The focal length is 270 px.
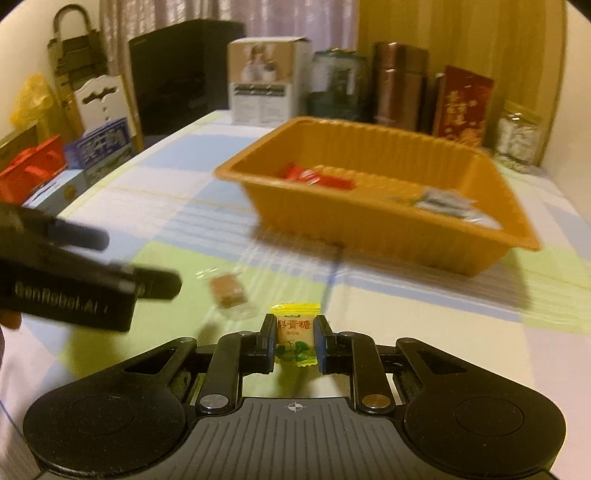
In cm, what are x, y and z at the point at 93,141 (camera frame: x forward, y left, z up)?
(60.8, 60.0, 33.9)

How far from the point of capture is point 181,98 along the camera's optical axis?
0.694 metres

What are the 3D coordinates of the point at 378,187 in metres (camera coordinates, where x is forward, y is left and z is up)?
(0.329, -0.105, 0.085)

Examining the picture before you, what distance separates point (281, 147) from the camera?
302 millimetres

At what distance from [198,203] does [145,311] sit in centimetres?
15.0

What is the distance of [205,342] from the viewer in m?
0.170

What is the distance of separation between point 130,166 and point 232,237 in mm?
285

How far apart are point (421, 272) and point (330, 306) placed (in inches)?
3.46

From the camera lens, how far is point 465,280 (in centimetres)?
20.8

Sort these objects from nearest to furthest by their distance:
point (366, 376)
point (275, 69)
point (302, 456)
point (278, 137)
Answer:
point (302, 456) → point (366, 376) → point (278, 137) → point (275, 69)

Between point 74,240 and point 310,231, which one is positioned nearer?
point 74,240

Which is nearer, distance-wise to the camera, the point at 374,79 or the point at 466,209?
the point at 466,209

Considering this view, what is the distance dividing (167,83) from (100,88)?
2.189ft

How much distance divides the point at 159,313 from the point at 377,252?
184mm

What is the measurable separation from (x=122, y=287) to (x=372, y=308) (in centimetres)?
16.1

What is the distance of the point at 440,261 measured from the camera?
0.209 meters

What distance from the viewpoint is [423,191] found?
324 millimetres

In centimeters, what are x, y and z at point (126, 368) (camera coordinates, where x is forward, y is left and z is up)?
(6.4, 4.8, -3.2)

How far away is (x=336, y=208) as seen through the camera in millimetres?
203

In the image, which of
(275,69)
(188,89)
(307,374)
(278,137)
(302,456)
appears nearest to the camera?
(302,456)

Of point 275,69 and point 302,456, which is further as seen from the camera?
point 275,69

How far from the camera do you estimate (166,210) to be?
28.5 cm

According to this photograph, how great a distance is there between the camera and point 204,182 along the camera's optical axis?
33.1cm
